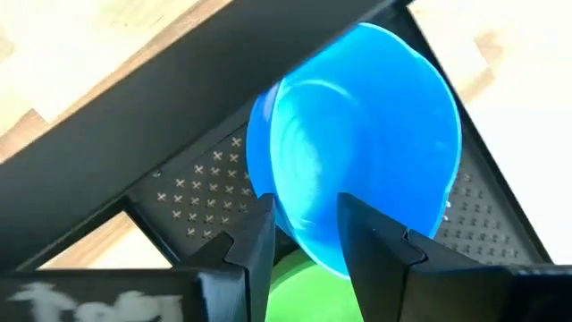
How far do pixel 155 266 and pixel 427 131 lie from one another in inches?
7.70

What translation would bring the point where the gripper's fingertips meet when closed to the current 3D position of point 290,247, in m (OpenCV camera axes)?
(-0.007, 0.044, 0.099)

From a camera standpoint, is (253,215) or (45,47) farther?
(45,47)

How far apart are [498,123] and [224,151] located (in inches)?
8.38

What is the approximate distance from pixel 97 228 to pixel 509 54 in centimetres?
32.7

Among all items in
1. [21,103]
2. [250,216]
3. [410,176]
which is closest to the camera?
[250,216]

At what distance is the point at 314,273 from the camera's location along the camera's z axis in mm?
209

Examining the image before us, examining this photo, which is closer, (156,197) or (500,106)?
(156,197)

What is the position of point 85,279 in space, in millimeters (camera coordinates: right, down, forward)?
(-23, 14, 33)

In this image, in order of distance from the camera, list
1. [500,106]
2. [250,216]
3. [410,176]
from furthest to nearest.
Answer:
1. [500,106]
2. [410,176]
3. [250,216]

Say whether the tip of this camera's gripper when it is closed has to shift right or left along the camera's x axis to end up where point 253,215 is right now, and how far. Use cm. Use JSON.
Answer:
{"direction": "left", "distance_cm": 2.0}

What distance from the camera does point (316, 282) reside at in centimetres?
21.3

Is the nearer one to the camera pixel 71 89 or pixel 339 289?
pixel 71 89

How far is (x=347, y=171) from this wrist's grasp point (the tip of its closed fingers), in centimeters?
7.2

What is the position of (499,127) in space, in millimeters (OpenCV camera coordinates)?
(170, -26, 228)

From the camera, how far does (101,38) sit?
0.594 feet

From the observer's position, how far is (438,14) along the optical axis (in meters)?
0.21

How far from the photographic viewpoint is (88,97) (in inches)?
7.26

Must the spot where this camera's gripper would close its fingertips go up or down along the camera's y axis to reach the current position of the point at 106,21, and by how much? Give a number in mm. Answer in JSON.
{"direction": "up", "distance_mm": 105}

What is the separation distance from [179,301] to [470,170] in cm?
25.1

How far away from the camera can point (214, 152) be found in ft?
0.66

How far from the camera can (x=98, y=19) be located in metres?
0.18

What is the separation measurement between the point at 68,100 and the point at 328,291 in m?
0.22

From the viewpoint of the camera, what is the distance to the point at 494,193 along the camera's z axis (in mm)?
234

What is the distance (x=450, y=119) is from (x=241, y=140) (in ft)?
0.41

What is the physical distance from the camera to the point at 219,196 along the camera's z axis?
0.670ft

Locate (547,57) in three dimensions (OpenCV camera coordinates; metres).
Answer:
(0.206, -0.080, 0.226)
